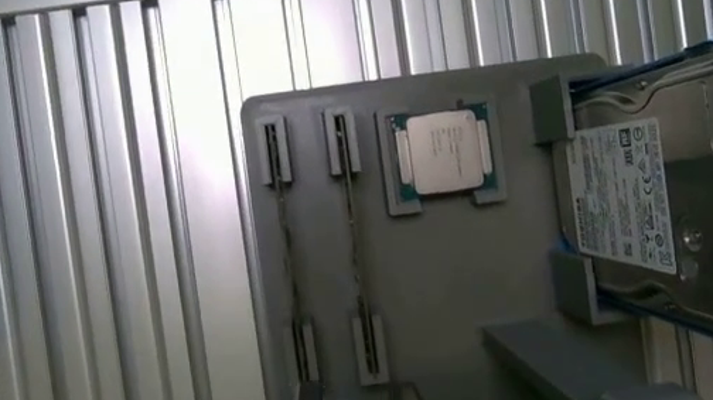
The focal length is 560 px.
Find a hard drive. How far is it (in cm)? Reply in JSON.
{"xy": [661, 171], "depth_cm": 21.4}
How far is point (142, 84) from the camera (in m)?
0.316
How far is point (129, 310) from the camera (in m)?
0.316
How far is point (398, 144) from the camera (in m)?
0.297
